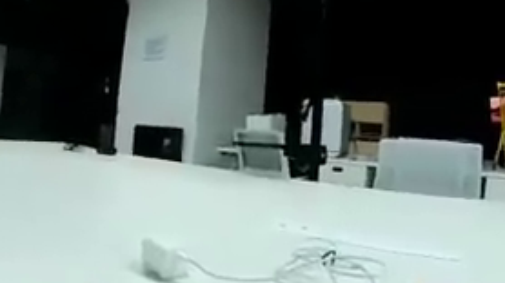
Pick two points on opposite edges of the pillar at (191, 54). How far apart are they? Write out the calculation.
Real span ≈ 138.8 cm
Endpoints: (124, 48), (265, 62)
Apparent span = √((265 - 124)² + (62 - 48)²) = 142 px
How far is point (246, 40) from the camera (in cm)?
362.9
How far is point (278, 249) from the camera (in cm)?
46.7
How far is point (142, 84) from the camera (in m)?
3.373
